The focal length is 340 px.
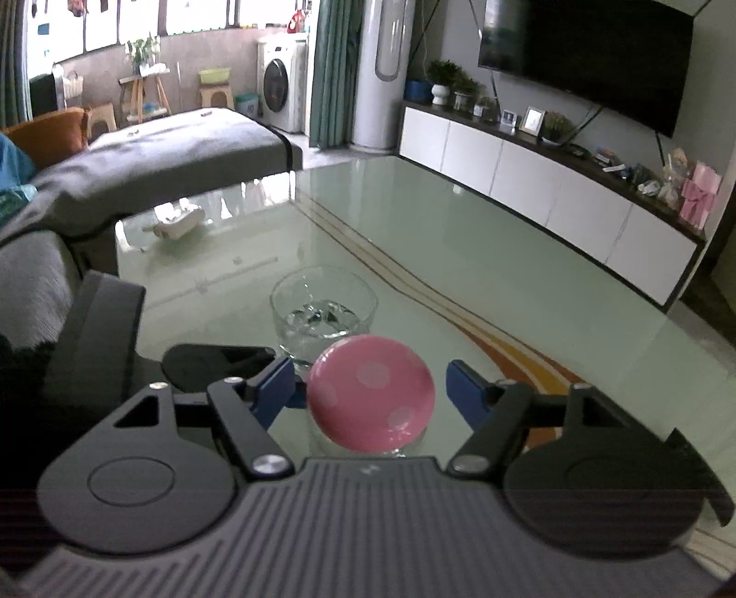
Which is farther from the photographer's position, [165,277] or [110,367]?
[165,277]

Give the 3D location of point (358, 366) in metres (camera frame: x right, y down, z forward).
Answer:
(-0.006, 0.038, 0.160)

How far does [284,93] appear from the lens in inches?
88.08

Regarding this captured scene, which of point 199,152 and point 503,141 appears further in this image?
point 503,141

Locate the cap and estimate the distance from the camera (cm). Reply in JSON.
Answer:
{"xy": [370, 391], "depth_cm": 15.2}

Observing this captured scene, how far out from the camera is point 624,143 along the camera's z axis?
1.317 meters

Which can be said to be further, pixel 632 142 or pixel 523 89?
pixel 523 89

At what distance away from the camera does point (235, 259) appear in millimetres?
441

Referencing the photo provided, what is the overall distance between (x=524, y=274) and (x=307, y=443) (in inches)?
15.73

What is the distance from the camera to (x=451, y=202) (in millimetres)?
666

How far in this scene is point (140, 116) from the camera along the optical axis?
1898 millimetres

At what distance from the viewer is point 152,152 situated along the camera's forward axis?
2.782ft

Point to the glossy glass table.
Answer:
[460, 258]

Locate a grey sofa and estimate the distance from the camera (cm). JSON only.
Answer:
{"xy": [161, 152], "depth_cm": 84.6}

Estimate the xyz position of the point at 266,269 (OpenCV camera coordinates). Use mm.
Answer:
(-138, -23, 431)

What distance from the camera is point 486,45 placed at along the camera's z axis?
1.534m

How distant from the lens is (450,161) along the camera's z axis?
1.876 meters

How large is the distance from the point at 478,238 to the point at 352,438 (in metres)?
0.486

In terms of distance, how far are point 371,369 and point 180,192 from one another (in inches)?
36.33

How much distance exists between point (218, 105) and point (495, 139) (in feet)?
7.426
